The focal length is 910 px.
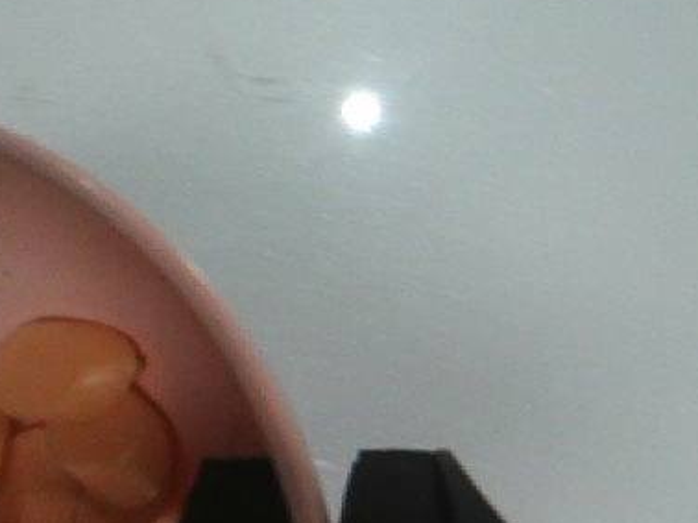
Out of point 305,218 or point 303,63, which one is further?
point 303,63

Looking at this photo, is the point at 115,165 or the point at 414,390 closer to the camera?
the point at 414,390

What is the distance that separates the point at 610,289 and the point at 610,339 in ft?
0.052

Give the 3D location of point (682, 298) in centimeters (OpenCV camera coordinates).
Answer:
(10.0, 1.1, 28.0)

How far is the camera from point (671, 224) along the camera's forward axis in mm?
289

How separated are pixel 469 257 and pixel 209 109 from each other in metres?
0.108

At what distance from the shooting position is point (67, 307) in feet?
0.487

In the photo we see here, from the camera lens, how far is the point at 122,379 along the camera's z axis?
14.6 cm

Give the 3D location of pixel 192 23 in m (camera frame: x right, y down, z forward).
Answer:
(-0.058, -0.088, 0.337)

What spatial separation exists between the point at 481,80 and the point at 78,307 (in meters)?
0.201

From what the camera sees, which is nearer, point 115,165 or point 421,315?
point 421,315

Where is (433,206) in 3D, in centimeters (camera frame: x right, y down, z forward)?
(2.8, -1.8, 30.1)

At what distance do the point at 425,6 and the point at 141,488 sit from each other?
9.03 inches

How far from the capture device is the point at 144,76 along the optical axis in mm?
332

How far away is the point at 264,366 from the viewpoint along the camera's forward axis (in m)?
0.276

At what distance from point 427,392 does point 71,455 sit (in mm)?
149

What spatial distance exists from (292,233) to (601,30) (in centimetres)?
12.5

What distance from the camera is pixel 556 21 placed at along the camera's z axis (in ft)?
1.044

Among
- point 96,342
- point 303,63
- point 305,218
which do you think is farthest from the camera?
point 303,63

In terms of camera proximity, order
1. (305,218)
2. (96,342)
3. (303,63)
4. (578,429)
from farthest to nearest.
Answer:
1. (303,63)
2. (305,218)
3. (578,429)
4. (96,342)

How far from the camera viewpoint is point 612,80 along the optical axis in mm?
308

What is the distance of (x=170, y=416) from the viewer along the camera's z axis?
0.147 metres

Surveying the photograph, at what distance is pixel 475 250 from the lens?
29.4cm
